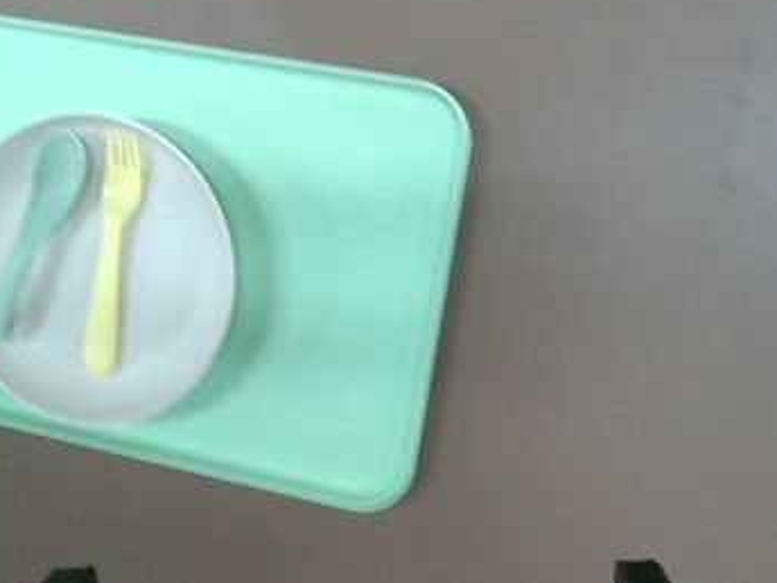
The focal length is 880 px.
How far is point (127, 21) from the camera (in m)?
0.554
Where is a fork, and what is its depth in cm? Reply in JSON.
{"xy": [123, 193], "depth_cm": 55.8}
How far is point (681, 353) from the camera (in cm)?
51.3
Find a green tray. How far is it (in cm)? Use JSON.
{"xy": [333, 166], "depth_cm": 53.7}
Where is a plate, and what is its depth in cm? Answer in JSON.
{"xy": [177, 288], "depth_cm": 56.1}
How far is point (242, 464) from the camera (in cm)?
56.7
